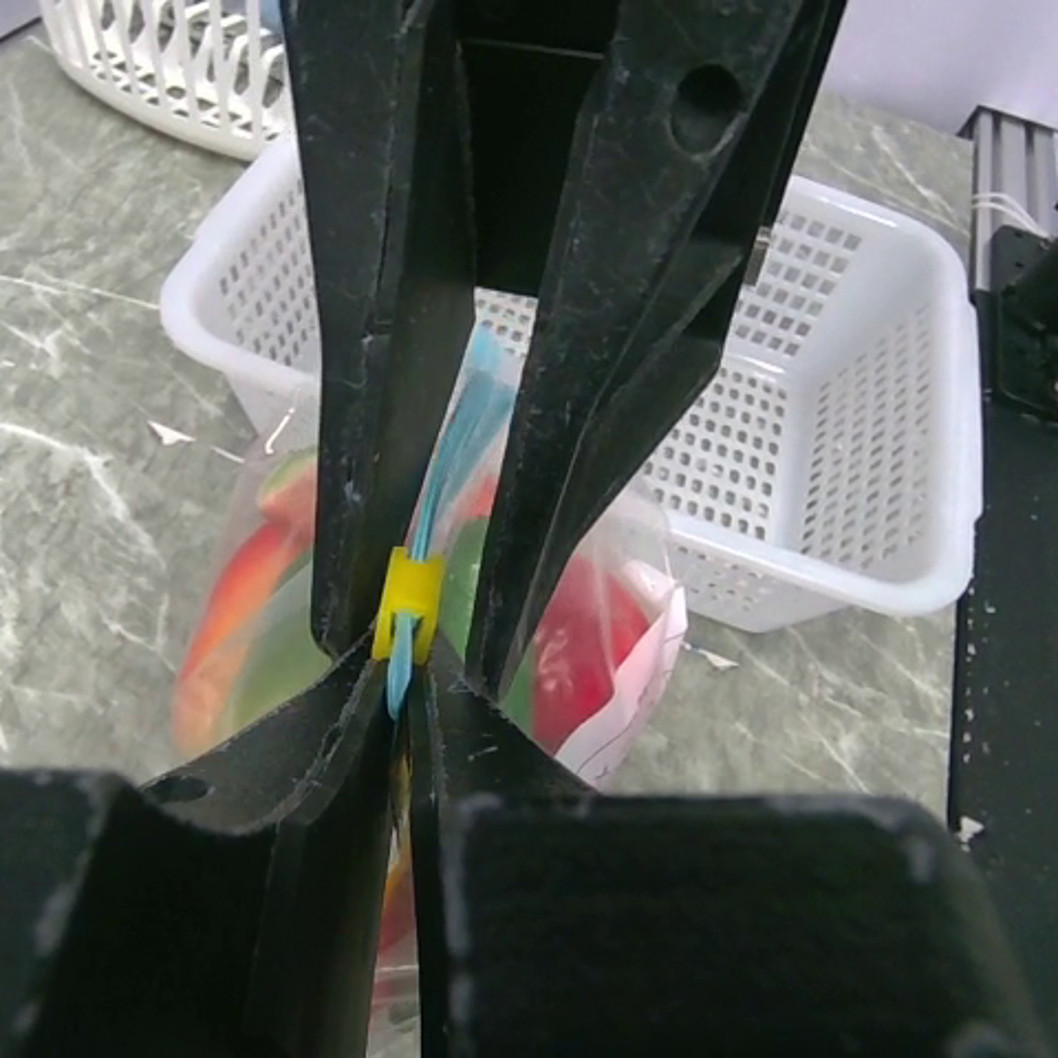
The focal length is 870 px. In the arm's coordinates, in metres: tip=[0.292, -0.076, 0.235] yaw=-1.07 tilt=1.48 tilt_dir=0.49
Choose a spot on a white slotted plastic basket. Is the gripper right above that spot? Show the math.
White slotted plastic basket: pixel (818, 483)
Going straight down, the gripper lands at: (359, 904)
Offset right in the picture ~ 0.232 m
Offset up in the picture ~ 0.217 m
Picture right, in the arm's axes = (cos(yaw), sin(yaw)) = (cos(-1.07), sin(-1.07)) = (0.480, -0.877)
Picture up, in the arm's axes = (-sin(yaw), cos(yaw)) = (0.877, 0.480)
Move = offset right * picture right + offset up * picture up = 0.232 * (0.480, -0.877) + 0.217 * (0.877, 0.480) = (0.302, -0.099) m
Target = tip + move = (0.292, -0.076) + (0.302, -0.099) = (0.594, -0.175) m
Length of the move = sqrt(0.302**2 + (-0.099)**2) = 0.318 m
Lined up (within 0.02 m)? 0.318 >= 0.02, so no
